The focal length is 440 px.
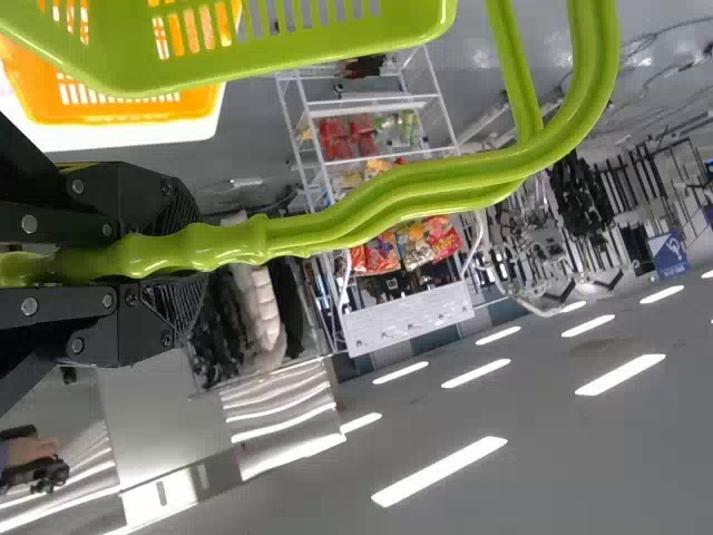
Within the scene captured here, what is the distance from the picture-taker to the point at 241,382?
12.180ft

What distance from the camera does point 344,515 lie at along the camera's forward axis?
10.732 feet

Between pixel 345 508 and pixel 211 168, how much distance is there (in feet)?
9.08

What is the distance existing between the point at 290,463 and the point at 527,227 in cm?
295.7

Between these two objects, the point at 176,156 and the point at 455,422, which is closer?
the point at 176,156

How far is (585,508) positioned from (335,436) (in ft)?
7.53

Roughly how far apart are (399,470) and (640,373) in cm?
267.2

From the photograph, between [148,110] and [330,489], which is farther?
[330,489]

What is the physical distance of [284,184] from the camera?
3813 millimetres

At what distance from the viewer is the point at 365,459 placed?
14.070ft

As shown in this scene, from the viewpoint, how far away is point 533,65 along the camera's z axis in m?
2.94

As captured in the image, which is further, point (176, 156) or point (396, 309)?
point (176, 156)

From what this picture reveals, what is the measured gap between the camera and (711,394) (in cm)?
348.3

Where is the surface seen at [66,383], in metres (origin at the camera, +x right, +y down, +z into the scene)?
(-2.324, 0.971, 3.480)

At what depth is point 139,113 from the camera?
0.68 m

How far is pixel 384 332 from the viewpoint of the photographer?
201.4cm

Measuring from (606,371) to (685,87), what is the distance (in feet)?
10.01

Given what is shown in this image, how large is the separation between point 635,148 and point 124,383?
735.8 centimetres

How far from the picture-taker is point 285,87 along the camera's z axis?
2300 mm

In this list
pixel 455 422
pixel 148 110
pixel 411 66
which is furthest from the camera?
pixel 455 422

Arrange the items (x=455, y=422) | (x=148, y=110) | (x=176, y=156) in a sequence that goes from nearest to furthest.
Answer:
(x=148, y=110)
(x=176, y=156)
(x=455, y=422)

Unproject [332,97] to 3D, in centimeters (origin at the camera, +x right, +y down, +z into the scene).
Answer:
(-13.3, -95.5, 251.6)

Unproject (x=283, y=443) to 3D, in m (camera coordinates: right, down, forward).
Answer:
(-0.663, 1.654, 4.010)
